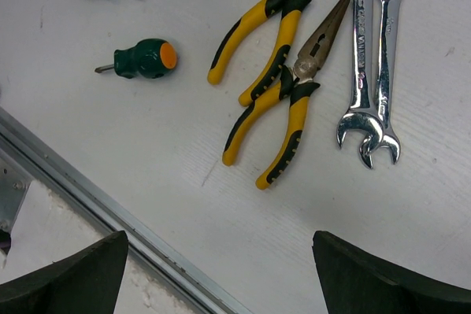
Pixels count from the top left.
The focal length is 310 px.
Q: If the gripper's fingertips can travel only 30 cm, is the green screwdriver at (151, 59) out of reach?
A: no
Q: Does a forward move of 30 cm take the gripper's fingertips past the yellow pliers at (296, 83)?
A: yes
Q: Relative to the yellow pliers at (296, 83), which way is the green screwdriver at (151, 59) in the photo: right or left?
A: left
